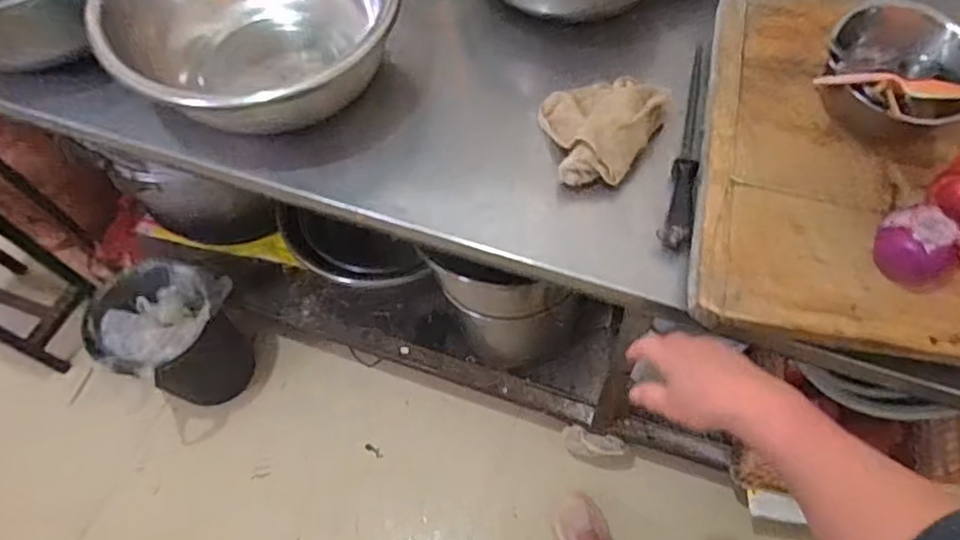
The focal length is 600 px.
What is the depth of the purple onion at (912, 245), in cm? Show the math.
Endpoints: (873, 244), (959, 244)
Real size ≈ 10.1 cm
Size in the image = 959 - 873 = 86 px
Distance from the camera = focal length · real size / size in the image = 600 · 10.1 / 86 = 70.5 cm
